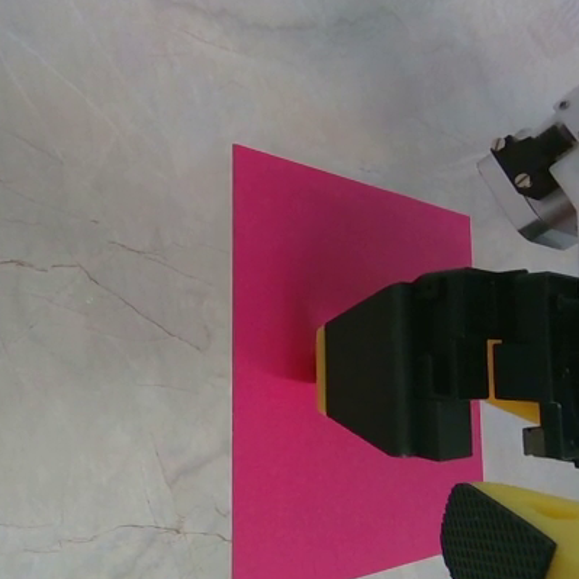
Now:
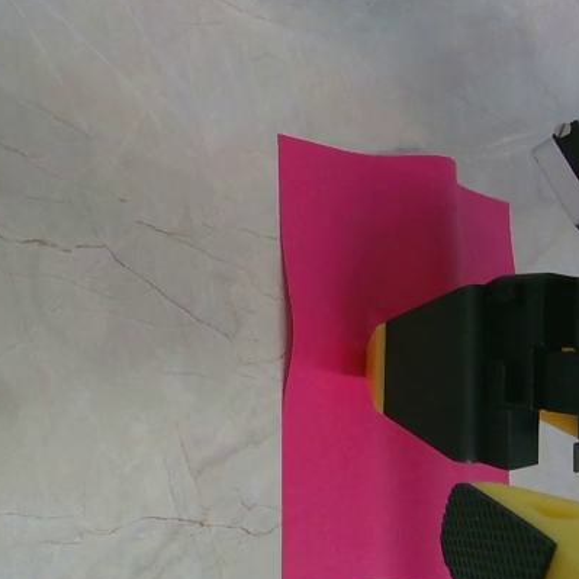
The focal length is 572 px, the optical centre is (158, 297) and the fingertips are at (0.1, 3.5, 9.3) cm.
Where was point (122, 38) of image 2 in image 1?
[93, 70]
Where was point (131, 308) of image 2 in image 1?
[105, 324]
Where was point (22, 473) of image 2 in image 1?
[2, 484]
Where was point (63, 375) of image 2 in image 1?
[40, 388]
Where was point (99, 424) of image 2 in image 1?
[76, 435]
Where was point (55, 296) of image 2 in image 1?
[32, 314]
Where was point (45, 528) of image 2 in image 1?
[25, 538]
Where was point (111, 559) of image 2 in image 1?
[90, 566]
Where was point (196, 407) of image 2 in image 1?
[170, 417]
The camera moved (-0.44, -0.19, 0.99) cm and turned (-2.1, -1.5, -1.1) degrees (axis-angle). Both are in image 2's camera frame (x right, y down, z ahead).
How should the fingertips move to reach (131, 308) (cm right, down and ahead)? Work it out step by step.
Match in image 1: (105, 324)
Lens distortion: small
Corrected for the turn = (105, 324) rotated by (2.1, 1.5, 1.1) degrees = (120, 302)
Shift in x = 120 - 131 = -11 px
Pixels from centre = 120 - 158 = -38 px
Depth = (focal length * move right - pixels from centre * move ahead) / shift = (572 * (-0.44) - (-38) * 0.99) / (-11) = (-251.68 - (-37.62)) / (-11) = -214.06 / (-11) = 19.5 cm
Right of the camera = (x - centre x) * depth / focal length = (131 - 158) * 19.5 / 572 = -0.9 cm
Down from the camera = (y - centre y) * depth / focal length = (308 - 297) * 19.5 / 572 = 0.4 cm
From the fingertips = (right, down, depth) - fingertips = (-0.9, 0.4, 19.5) - (0.1, 3.5, 9.3) = (-1.0, -3.1, 10.2) cm
Between the fingers? no
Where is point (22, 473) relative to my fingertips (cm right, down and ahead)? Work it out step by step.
Match in image 1: (2, 484)
Lens distortion: small
Corrected for the turn = (2, 484) rotated by (2.1, 1.5, 1.1) degrees = (16, 457)
Shift in y = 457 - 473 = -16 px
Pixels from centre = 457 - 297 = 160 px
Depth = (focal length * move down - pixels from centre * move ahead) / shift = (572 * (-0.19) - 160 * 0.99) / (-16) = (-108.68 - 158.4) / (-16) = -267.08 / (-16) = 16.7 cm
Right of the camera = (x - centre x) * depth / focal length = (22 - 158) * 16.7 / 572 = -4.0 cm
Down from the camera = (y - centre y) * depth / focal length = (473 - 297) * 16.7 / 572 = 5.1 cm
From the fingertips = (right, down, depth) - fingertips = (-4.0, 5.1, 16.7) - (0.1, 3.5, 9.3) = (-4.1, 1.6, 7.4) cm
Between the fingers? no
